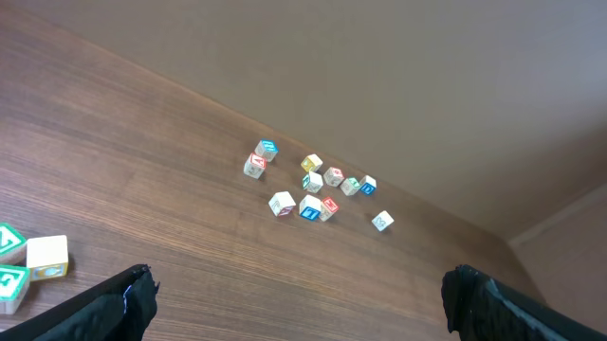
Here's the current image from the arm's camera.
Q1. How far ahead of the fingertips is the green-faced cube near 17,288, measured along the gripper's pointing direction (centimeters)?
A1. About 11.8 centimeters

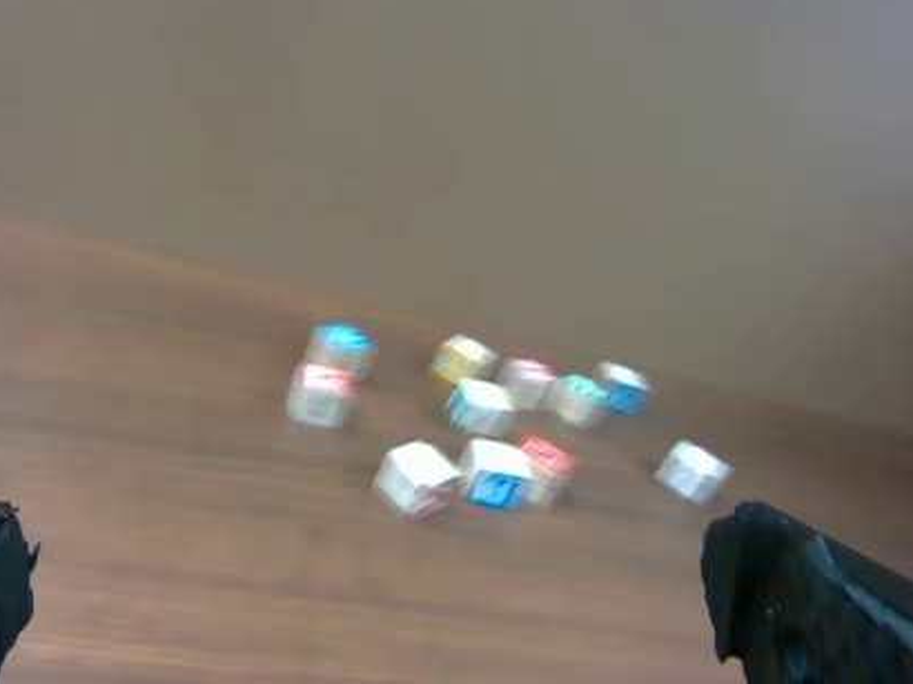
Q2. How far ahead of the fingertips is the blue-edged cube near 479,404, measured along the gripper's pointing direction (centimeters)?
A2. About 36.6 centimeters

